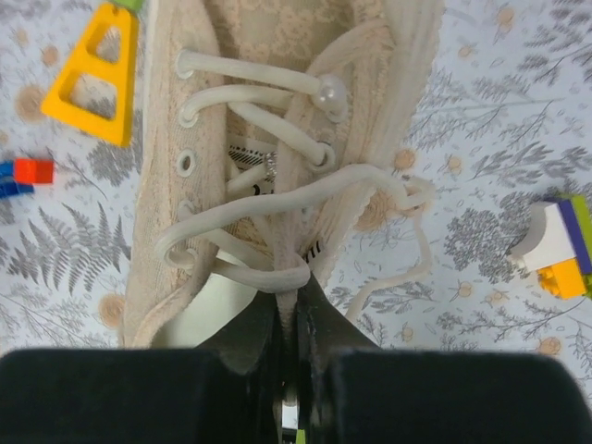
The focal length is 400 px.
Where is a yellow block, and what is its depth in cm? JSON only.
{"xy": [561, 282], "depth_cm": 33.2}
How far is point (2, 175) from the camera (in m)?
0.424
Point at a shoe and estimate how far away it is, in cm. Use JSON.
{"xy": [238, 210], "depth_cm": 10.9}
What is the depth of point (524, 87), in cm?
34.8
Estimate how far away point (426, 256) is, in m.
0.378
